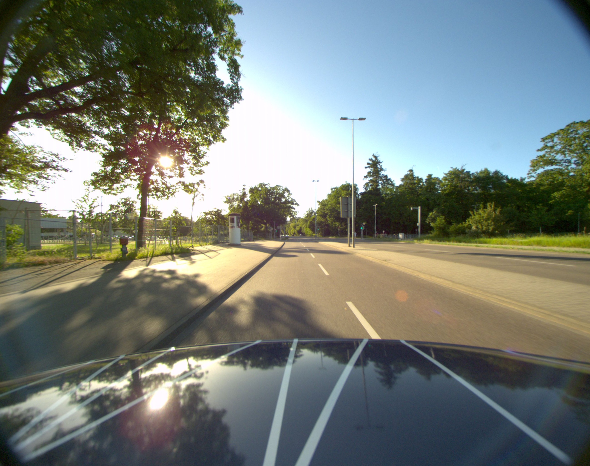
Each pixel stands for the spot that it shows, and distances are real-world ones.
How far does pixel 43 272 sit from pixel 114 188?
13571 millimetres

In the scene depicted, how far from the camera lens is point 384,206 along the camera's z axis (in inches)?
2353

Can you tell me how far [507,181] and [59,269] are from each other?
100913 mm

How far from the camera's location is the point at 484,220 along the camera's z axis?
89.0 feet

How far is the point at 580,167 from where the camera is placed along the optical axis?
4330cm

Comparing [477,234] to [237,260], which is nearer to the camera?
[237,260]

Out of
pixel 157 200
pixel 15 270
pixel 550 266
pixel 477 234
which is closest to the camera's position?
pixel 15 270

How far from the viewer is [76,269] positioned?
8657mm

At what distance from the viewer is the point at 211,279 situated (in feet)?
23.9

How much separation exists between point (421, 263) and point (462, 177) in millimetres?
77959

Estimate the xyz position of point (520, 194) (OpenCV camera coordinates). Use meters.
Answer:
(70.24, -12.84, 64.72)

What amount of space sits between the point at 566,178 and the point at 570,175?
0.82 m

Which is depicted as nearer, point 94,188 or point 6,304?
point 6,304

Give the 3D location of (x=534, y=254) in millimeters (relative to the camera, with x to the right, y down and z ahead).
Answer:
(14567, 1173, 12685)

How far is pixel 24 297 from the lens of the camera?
16.7 ft

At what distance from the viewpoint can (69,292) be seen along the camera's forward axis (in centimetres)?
558

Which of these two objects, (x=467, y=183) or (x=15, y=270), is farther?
(x=467, y=183)

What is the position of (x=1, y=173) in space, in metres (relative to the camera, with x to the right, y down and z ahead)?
(-12.56, -2.64, 8.83)

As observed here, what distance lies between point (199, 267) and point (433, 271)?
1018 centimetres

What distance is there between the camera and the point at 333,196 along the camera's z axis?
2822 inches

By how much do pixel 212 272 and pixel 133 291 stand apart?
297 centimetres

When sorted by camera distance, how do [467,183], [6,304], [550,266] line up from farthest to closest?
1. [467,183]
2. [550,266]
3. [6,304]

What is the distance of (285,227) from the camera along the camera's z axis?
69484mm
